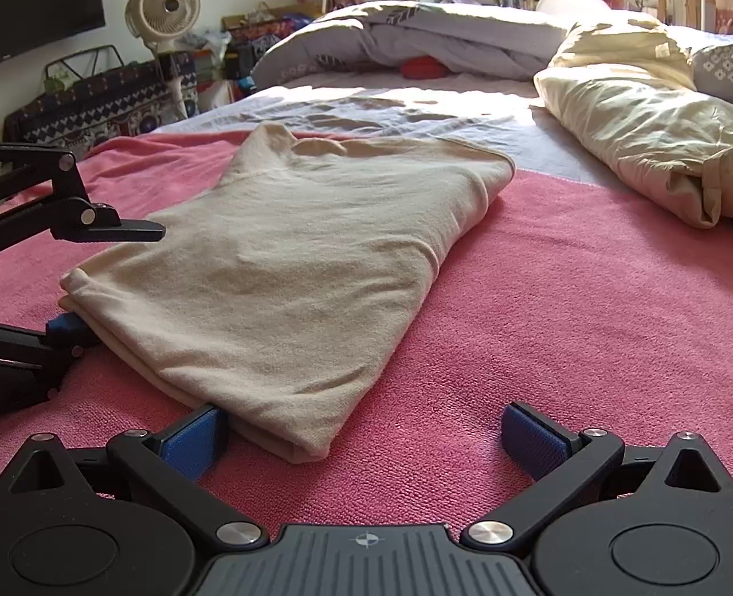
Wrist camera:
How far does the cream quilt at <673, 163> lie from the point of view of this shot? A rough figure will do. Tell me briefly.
Roughly 0.26 m from the viewpoint.
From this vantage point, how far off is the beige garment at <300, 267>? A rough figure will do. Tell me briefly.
I'd say 0.19 m.
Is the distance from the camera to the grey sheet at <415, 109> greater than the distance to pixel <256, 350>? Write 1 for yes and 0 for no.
1
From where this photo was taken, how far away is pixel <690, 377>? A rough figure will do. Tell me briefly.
That's 0.15 m.
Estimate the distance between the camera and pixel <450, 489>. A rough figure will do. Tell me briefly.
Approximately 0.12 m.
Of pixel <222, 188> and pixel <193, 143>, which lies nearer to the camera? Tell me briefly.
Pixel <222, 188> is in front.
